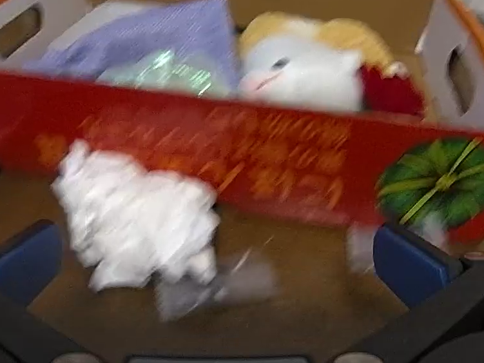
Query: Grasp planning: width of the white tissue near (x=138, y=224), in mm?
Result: Best guess: 65 mm.
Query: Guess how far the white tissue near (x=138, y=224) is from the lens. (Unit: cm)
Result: Maybe 19.5 cm.
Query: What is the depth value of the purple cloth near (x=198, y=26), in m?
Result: Estimated at 0.309 m.
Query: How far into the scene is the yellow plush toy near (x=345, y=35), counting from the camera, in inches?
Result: Depth: 11.6 in.
